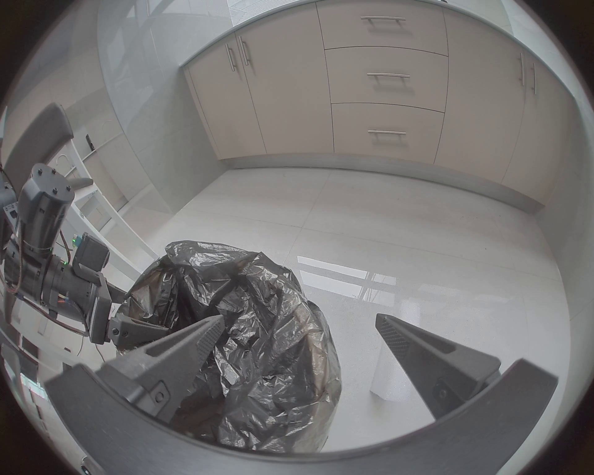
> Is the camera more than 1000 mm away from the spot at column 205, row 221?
Nope.
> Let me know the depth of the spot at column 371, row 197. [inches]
Roughly 23.7 in.
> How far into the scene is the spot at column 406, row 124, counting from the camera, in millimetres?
Roughly 460 mm.
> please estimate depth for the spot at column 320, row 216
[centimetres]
Roughly 57.5 cm.
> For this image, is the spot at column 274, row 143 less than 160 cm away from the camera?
Yep.
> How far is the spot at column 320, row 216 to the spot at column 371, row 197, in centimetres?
Roughly 23.4 cm.
